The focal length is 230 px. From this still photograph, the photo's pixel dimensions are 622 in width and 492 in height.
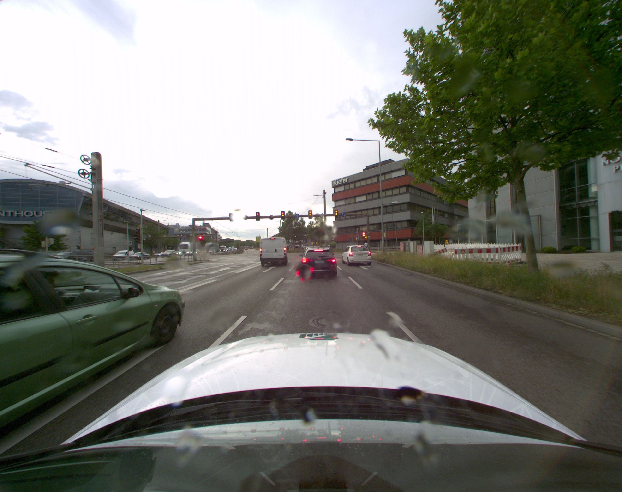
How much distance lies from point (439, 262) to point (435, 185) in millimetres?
3574

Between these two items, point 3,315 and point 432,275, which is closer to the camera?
point 3,315

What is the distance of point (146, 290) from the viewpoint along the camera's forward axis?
3.33 m

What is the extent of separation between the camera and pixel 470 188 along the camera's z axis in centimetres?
933

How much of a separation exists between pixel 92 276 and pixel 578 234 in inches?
1312

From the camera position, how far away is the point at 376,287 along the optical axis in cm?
802

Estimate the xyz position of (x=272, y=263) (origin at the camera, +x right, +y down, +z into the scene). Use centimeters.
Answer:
(-373, 166, 2038)

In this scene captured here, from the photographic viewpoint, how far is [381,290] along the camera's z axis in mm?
7527

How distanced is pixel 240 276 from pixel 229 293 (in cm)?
445

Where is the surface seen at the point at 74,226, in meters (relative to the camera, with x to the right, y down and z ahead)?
(-61.59, -4.63, 59.46)

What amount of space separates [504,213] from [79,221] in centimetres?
8398

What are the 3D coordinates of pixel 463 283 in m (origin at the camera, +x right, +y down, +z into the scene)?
(4.98, 1.30, 7.82)

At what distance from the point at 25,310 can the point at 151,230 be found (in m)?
81.1

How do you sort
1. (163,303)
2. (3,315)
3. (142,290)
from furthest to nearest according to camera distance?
(163,303)
(142,290)
(3,315)

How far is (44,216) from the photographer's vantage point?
4693 cm

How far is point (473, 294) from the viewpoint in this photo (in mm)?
6600

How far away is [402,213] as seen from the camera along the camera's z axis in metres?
53.4

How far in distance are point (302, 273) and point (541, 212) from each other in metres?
21.6

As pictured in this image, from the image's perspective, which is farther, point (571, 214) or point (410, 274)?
point (571, 214)

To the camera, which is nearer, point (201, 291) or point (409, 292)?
point (409, 292)

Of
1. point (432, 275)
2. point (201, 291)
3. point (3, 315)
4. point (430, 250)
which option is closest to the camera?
point (3, 315)

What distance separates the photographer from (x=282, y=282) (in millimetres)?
9636

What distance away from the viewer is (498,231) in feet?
68.4
